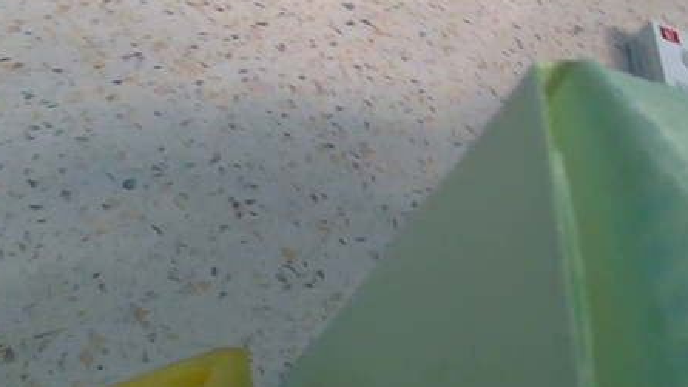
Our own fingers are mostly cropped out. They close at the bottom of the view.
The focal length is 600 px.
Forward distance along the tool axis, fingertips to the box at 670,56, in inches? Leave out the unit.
6.6
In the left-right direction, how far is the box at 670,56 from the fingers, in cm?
14.3 to the right
